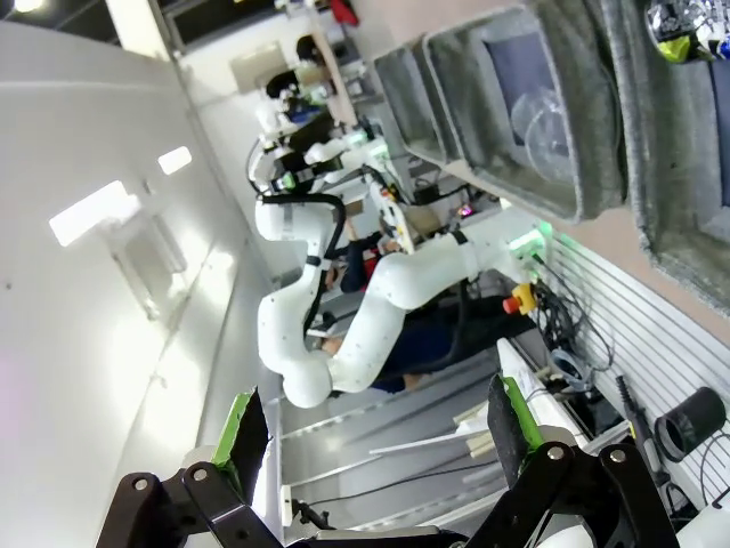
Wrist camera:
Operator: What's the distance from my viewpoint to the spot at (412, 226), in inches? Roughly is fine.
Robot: 101 in.
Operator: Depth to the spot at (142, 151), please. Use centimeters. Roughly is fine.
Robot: 341 cm.
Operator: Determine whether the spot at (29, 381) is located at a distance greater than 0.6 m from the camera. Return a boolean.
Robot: True
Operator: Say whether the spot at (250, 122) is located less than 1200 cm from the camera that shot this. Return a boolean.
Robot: True
